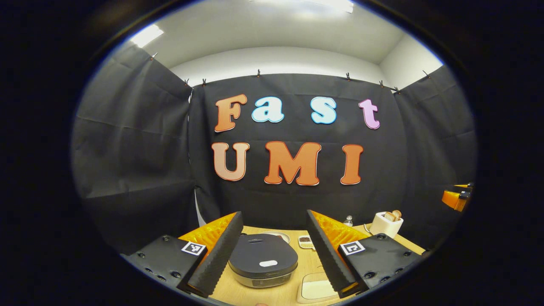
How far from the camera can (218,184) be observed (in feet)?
3.263

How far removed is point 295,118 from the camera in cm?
90.5

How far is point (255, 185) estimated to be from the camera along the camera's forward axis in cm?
91.8

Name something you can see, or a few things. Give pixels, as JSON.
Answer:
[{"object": "rice cooker", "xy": [262, 260]}]

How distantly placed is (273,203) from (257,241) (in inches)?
18.80

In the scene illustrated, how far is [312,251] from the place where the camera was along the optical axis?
1.706 feet

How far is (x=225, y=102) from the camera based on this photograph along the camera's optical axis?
3.285 feet

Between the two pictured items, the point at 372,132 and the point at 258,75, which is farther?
the point at 258,75

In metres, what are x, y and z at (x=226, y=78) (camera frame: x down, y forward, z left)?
(-0.807, 1.021, 0.427)

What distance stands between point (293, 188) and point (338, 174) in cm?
32.2

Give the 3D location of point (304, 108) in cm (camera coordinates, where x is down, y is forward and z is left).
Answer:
(-37.5, 89.8, -22.4)

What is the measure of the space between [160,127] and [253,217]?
101.5cm

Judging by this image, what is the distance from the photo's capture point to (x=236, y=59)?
1.024 metres

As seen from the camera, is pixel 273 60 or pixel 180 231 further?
pixel 273 60

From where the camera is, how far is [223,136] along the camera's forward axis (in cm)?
98.9

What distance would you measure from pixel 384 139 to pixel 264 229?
117.7 centimetres

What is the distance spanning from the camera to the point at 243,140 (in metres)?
0.956
